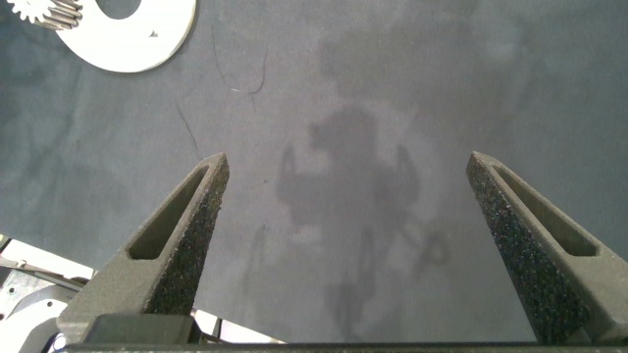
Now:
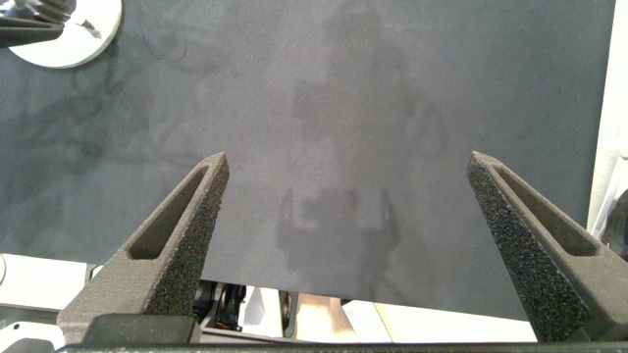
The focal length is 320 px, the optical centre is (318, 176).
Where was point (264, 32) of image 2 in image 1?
[360, 84]
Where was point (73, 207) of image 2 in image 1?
[114, 224]
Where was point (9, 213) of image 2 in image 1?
[49, 214]
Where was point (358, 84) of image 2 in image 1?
[453, 173]
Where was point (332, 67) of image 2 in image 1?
[429, 146]
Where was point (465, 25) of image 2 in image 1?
[607, 134]
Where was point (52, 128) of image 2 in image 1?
[100, 137]
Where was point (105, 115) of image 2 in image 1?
[159, 136]
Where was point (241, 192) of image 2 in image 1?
[293, 255]
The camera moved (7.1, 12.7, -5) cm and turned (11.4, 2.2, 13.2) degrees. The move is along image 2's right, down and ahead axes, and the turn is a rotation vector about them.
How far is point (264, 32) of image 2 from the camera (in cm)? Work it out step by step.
Match in image 1: (360, 84)
Lens distortion: small
With the camera's turn undone = (360, 84) rotated by (-11.4, -2.2, -13.2) degrees = (332, 144)
Disparity in y = 144 - 32 = 112 px
Pixels from centre = 144 - 176 = -32 px
Depth = (focal length · move down - pixels from centre · move ahead) / disparity = (320 · 12.7 - (-32) · (-5)) / 112 = (4064 - 160) / 112 = 3904 / 112 = 34.9 cm
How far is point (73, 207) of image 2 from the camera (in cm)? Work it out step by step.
Match in image 1: (114, 224)
Lens distortion: small
With the camera's turn undone = (114, 224) rotated by (-11.4, -2.2, -13.2) degrees = (107, 346)
Disparity in y = 346 - 207 = 139 px
Pixels from centre = 346 - 176 = 170 px
Depth = (focal length · move down - pixels from centre · move ahead) / disparity = (320 · 12.7 - 170 · (-5)) / 139 = (4064 - (-850)) / 139 = 4914 / 139 = 35.4 cm
